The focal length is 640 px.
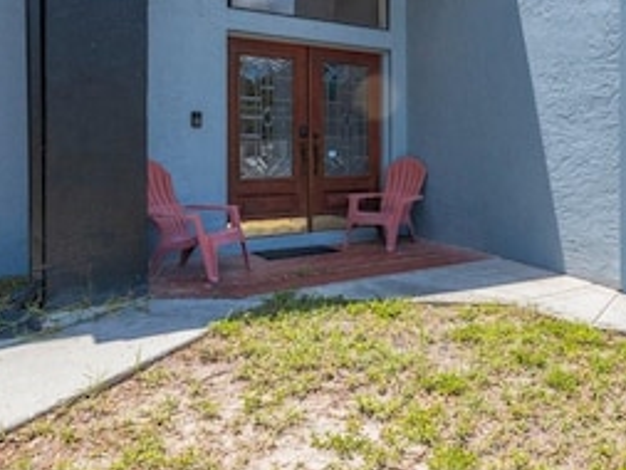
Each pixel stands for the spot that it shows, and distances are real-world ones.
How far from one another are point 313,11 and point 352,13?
1.67 ft

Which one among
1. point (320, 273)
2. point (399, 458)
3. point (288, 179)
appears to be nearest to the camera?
point (399, 458)

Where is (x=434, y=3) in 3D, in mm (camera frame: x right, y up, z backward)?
(1367, 2599, -6749)

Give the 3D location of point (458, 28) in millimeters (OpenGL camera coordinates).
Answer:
(1562, 2204, -6393)

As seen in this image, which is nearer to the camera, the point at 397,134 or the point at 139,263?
the point at 139,263

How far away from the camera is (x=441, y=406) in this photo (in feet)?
10.5

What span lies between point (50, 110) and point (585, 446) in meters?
3.84

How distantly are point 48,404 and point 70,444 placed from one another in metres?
0.35

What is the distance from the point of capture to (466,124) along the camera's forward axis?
6.41m

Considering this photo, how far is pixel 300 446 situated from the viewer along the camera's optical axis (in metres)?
2.99

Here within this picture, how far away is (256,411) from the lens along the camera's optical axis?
327 cm

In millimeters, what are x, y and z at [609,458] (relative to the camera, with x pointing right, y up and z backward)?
(1321, -984, -2745)

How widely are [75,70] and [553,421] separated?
372cm

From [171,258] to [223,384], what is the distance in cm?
333

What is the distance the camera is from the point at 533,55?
17.9 ft

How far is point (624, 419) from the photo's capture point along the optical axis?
3.04 meters

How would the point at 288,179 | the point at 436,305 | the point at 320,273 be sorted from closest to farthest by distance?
the point at 436,305
the point at 320,273
the point at 288,179

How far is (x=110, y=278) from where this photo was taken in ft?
16.2

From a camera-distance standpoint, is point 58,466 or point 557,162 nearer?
point 58,466

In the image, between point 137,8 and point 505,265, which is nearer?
point 137,8

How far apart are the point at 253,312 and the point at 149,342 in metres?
0.72

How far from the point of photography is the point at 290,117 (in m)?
7.15

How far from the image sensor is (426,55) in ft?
22.9
